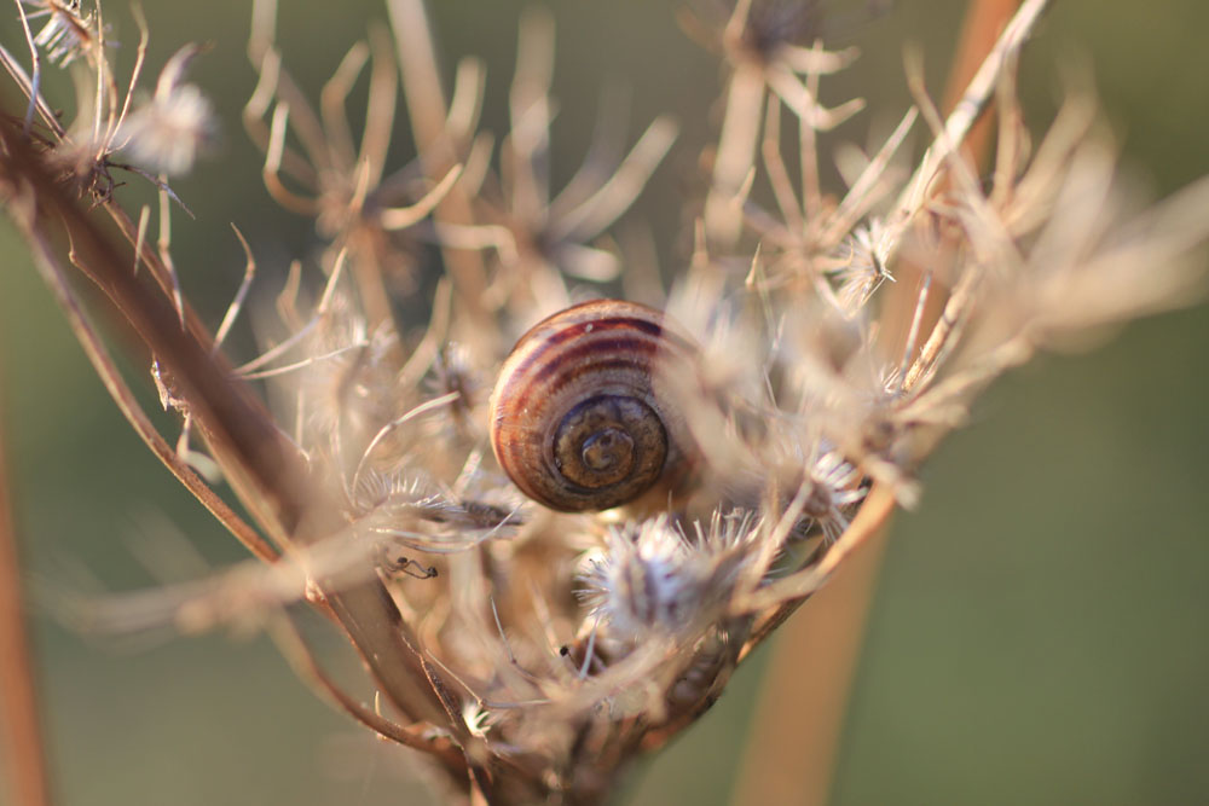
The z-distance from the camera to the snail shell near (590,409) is 11 centimetres.
